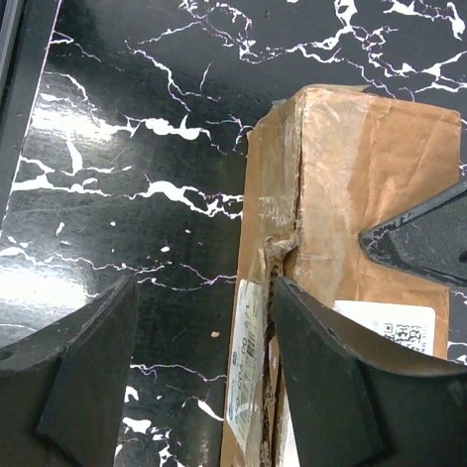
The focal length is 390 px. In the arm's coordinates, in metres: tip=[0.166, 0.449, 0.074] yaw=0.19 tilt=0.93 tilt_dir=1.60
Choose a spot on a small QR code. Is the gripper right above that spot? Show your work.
Small QR code: at (408, 335)
Where the gripper would land: (181, 274)
Offset right in the image ~ 0.082 m
Offset up in the image ~ -0.022 m
Image right, in the arm's axes = (cos(yaw), sin(yaw)) = (cos(0.19), sin(0.19)) = (0.982, 0.189)
Image up, in the arm's axes = (-sin(yaw), cos(yaw)) = (-0.189, 0.982)
Move = offset right * image right + offset up * image up = 0.082 * (0.982, 0.189) + (-0.022) * (-0.189, 0.982) = (0.085, -0.006) m
New position = tip + move = (0.166, 0.449) + (0.085, -0.006) = (0.251, 0.443) m
Distance to move = sqrt(0.085**2 + (-0.006)**2) = 0.085 m
Lined up (within 0.02 m)? 0.085 >= 0.02, so no
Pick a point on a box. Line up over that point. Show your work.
Box: at (342, 159)
Where the gripper would land: (181, 274)
Offset right in the image ~ 0.052 m
Offset up in the image ~ 0.048 m
Image right, in the arm's axes = (cos(yaw), sin(yaw)) = (cos(0.19), sin(0.19)) = (0.982, 0.189)
Image up, in the arm's axes = (-sin(yaw), cos(yaw)) = (-0.189, 0.982)
Move = offset right * image right + offset up * image up = 0.052 * (0.982, 0.189) + 0.048 * (-0.189, 0.982) = (0.042, 0.057) m
New position = tip + move = (0.166, 0.449) + (0.042, 0.057) = (0.208, 0.506) m
Distance to move = sqrt(0.042**2 + 0.057**2) = 0.071 m
Lined up before moving (within 0.02 m)? 0.071 >= 0.02, so no
